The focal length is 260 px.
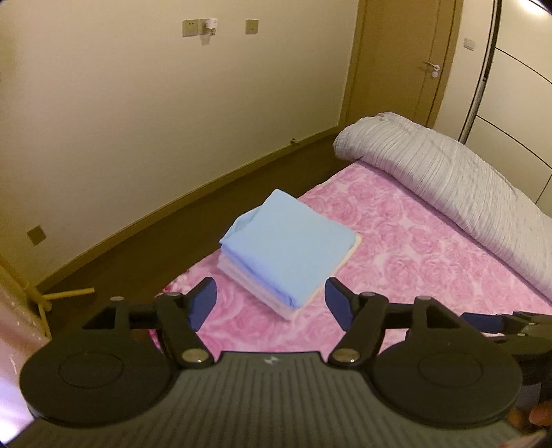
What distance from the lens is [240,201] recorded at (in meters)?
1.759

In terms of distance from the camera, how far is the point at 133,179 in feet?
4.076

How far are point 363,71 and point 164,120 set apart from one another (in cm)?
196.4

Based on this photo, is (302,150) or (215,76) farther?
(302,150)

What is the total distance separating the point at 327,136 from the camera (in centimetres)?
262.5

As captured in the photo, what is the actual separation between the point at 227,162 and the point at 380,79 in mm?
1671

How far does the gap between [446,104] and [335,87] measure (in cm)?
108.9

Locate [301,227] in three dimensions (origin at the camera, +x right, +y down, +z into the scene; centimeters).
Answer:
(6.8, 1.2, 60.5)

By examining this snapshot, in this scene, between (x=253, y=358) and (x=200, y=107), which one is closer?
(x=253, y=358)

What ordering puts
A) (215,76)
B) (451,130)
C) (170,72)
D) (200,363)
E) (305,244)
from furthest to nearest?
1. (451,130)
2. (215,76)
3. (170,72)
4. (305,244)
5. (200,363)

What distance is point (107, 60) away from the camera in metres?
0.769

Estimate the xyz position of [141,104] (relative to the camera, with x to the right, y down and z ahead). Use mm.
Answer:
(-643, -579, 1038)

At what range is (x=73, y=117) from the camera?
2.616 ft

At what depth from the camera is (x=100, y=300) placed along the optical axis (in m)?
1.086

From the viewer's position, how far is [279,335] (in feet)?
1.673

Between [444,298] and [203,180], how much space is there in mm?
1531

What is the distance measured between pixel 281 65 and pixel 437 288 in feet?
5.417

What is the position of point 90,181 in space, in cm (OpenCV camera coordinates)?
(-91.1, -20.7, 103.4)

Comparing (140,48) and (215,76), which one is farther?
(215,76)

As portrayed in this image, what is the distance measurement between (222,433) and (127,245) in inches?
62.49

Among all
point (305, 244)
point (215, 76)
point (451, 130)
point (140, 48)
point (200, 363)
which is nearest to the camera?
point (200, 363)

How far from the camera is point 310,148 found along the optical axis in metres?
2.386

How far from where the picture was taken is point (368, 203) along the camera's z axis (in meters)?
0.867
